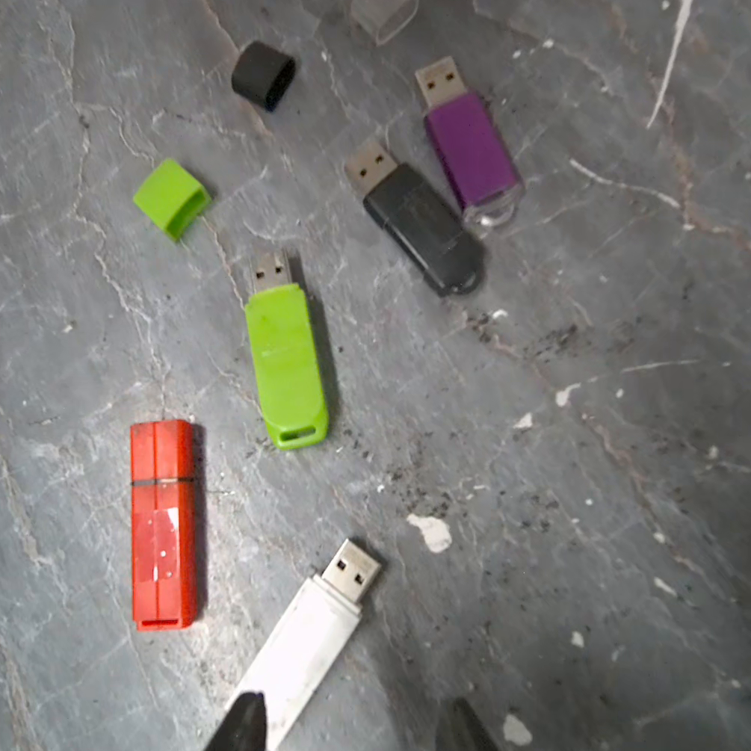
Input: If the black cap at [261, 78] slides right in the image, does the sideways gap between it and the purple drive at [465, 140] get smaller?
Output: yes
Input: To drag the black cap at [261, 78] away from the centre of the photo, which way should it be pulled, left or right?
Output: left
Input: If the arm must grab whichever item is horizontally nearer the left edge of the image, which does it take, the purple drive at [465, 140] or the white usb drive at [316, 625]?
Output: the white usb drive
